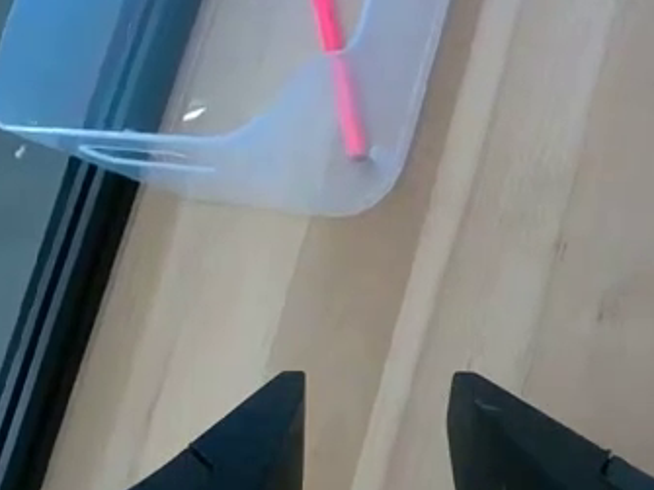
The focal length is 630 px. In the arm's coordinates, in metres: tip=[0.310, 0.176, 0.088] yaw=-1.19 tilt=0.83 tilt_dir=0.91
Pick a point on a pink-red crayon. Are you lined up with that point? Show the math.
Pink-red crayon: at (328, 32)
Where the gripper would land if lowered straight down: (516, 450)
Gap right in the picture ≈ -0.056 m
Gap up in the picture ≈ 0.170 m
Picture right, in the arm's axes = (cos(yaw), sin(yaw)) = (cos(-1.19), sin(-1.19)) = (0.372, -0.928)
Picture up, in the arm's axes = (-sin(yaw), cos(yaw)) = (0.928, 0.372)
Move = gap right × picture right + gap up × picture up = -0.056 × (0.372, -0.928) + 0.170 × (0.928, 0.372) = (0.137, 0.115) m
Target = tip + move = (0.310, 0.176) + (0.137, 0.115) = (0.447, 0.291) m
Length of the move = √(0.137² + 0.115²) = 0.179 m
Lined up (within 0.02 m)? 0.179 ≥ 0.02, so no
